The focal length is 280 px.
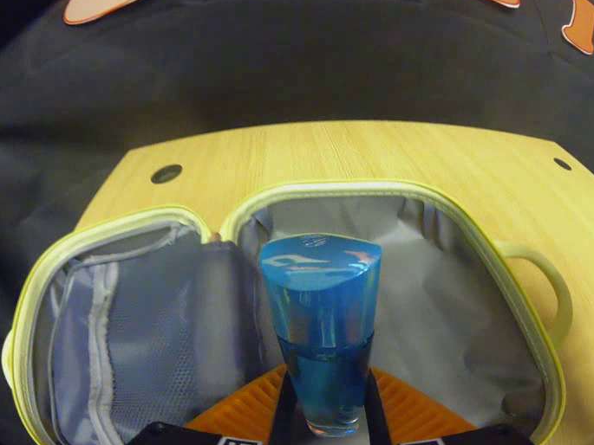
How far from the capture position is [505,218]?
33.0 centimetres

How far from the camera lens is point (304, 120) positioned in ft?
1.721

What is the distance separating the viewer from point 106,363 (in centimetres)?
16.4

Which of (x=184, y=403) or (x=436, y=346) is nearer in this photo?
(x=184, y=403)

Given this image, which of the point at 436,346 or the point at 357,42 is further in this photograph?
the point at 357,42

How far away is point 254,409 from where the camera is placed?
8.8 cm

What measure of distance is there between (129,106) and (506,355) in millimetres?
664

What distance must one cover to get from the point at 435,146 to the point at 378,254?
50.2 cm

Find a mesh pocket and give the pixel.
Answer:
(124, 350)

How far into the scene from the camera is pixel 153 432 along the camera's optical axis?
0.057m

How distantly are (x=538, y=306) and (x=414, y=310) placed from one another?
0.170 m

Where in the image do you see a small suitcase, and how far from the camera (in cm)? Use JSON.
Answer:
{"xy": [514, 280], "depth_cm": 15.3}

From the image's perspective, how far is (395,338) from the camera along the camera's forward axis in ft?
0.654

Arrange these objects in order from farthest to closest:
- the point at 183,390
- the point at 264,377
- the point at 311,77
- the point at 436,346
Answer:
the point at 311,77 → the point at 436,346 → the point at 183,390 → the point at 264,377

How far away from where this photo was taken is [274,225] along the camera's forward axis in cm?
27.8

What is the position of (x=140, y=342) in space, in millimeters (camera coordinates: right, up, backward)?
(-132, -104, -180)

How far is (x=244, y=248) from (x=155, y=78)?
15.91 inches

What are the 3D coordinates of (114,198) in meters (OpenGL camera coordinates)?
(-0.321, 0.056, -0.409)

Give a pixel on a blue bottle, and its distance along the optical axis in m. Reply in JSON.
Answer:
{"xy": [322, 315], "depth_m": 0.078}

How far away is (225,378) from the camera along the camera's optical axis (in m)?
0.133
